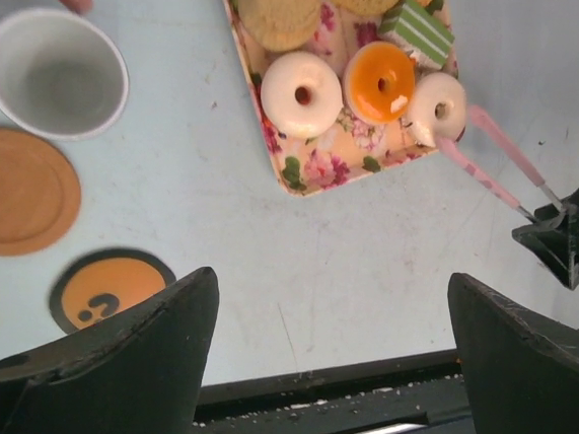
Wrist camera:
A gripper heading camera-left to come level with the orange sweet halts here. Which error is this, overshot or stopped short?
overshot

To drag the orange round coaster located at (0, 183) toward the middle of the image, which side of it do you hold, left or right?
right

